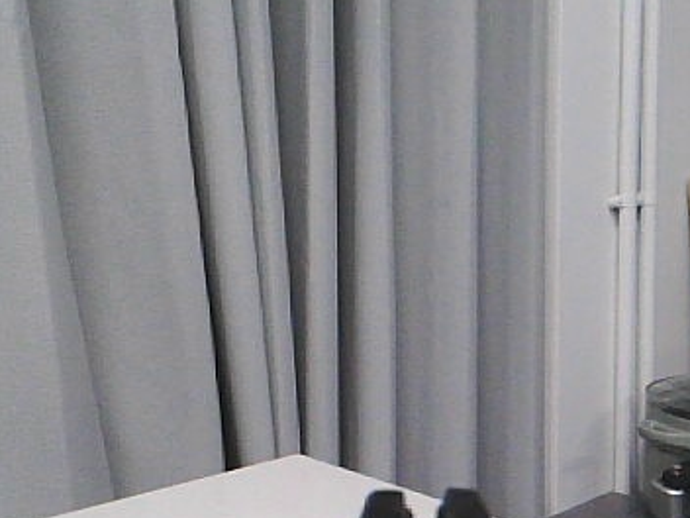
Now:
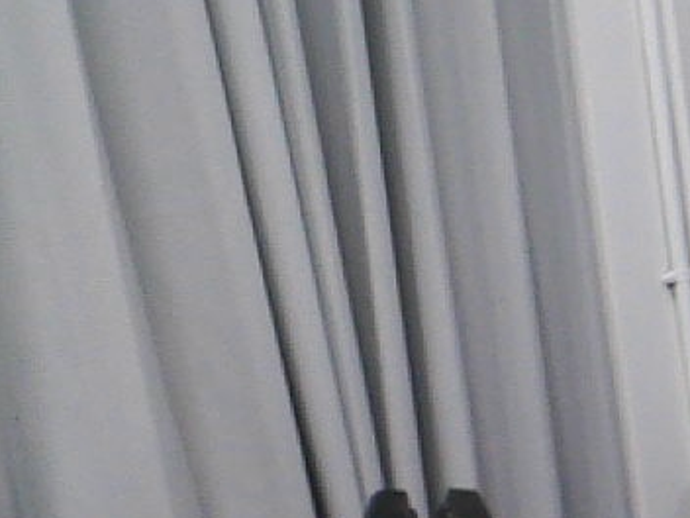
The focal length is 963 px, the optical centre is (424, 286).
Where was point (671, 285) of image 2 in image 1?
[616, 210]
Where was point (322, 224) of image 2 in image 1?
[256, 98]
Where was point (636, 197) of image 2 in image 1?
[592, 112]
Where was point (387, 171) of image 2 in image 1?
[333, 49]
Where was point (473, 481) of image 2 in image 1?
[388, 389]
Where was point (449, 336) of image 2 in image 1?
[381, 236]
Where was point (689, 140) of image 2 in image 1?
[654, 59]
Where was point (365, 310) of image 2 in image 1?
[294, 198]
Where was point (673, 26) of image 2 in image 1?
out of view
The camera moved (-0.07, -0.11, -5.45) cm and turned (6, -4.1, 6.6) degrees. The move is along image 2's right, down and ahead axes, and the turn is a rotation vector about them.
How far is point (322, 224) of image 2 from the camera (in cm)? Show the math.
In image 1: (256, 98)
Lens distortion: small
With the camera's turn undone = (256, 98) rotated by (-6, 4.1, -6.6) degrees = (314, 218)
Parallax in x = 314 - 322 = -8 px, too small to triangulate
Depth ~ 82.5 cm
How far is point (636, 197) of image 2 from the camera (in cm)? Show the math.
In image 1: (592, 112)
Lens distortion: small
With the camera's turn undone = (592, 112) rotated by (-6, 4.1, -6.6) degrees = (645, 191)
Parallax in x = 645 - 636 = 9 px, too small to triangulate
Depth ~ 114.5 cm
